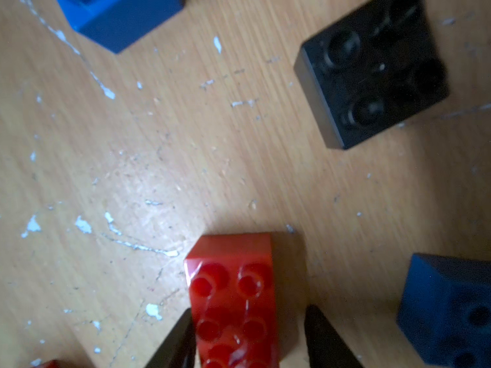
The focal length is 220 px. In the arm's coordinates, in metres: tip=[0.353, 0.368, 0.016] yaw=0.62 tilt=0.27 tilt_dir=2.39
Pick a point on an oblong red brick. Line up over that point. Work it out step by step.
Oblong red brick: at (234, 291)
Going straight down, the gripper lands at: (247, 319)
Offset right in the image ≈ -0.004 m
Offset up in the image ≈ 0.022 m
Image right, in the arm's axes = (cos(yaw), sin(yaw)) = (cos(0.62), sin(0.62)) = (0.814, 0.581)
Image up, in the arm's axes = (-sin(yaw), cos(yaw)) = (-0.581, 0.814)
Move = offset right × image right + offset up × image up = -0.004 × (0.814, 0.581) + 0.022 × (-0.581, 0.814) = (-0.016, 0.016) m
Target = tip + move = (0.353, 0.368) + (-0.016, 0.016) = (0.337, 0.384) m
Distance to move = √((-0.016)² + 0.016²) = 0.023 m
Lined up to begin with (within 0.02 m)? 0.023 ≥ 0.02, so no
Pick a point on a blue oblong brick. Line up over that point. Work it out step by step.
Blue oblong brick: at (477, 315)
Going straight down, the gripper lands at: (247, 319)
Offset right in the image ≈ 0.079 m
Offset up in the image ≈ 0.016 m
Image right, in the arm's axes = (cos(yaw), sin(yaw)) = (cos(0.62), sin(0.62)) = (0.814, 0.581)
Image up, in the arm's axes = (-sin(yaw), cos(yaw)) = (-0.581, 0.814)
Move = offset right × image right + offset up × image up = 0.079 × (0.814, 0.581) + 0.016 × (-0.581, 0.814) = (0.055, 0.059) m
Target = tip + move = (0.353, 0.368) + (0.055, 0.059) = (0.408, 0.427) m
Distance to move = √(0.055² + 0.059²) = 0.081 m
Lined up to begin with (within 0.02 m)? 0.081 ≥ 0.02, so no
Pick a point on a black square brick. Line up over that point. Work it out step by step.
Black square brick: at (370, 74)
Going straight down, the gripper lands at: (247, 319)
Offset right in the image ≈ 0.034 m
Offset up in the image ≈ 0.086 m
Image right, in the arm's axes = (cos(yaw), sin(yaw)) = (cos(0.62), sin(0.62)) = (0.814, 0.581)
Image up, in the arm's axes = (-sin(yaw), cos(yaw)) = (-0.581, 0.814)
Move = offset right × image right + offset up × image up = 0.034 × (0.814, 0.581) + 0.086 × (-0.581, 0.814) = (-0.022, 0.090) m
Target = tip + move = (0.353, 0.368) + (-0.022, 0.090) = (0.331, 0.458) m
Distance to move = √((-0.022)² + 0.090²) = 0.093 m
Lined up to begin with (within 0.02 m)? 0.093 ≥ 0.02, so no
